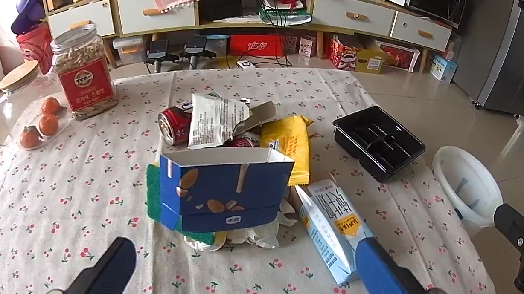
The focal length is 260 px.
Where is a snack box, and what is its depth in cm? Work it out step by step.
Position in the image: (211, 189)
Edges: (159, 191), (287, 188)
Apparent size = sqrt((287 - 159)^2 + (191 - 188)^2) = 128 px
Actual size: about 10.5 cm
Depth = focal length * actual size / apparent size = 260 * 10.5 / 128 = 21.3 cm
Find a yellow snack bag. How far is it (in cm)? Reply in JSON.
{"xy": [285, 136], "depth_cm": 33.5}
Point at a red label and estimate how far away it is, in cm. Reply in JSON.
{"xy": [85, 86], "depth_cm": 36.5}
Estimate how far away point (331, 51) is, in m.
1.272
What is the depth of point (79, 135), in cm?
37.1
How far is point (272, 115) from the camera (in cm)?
35.0
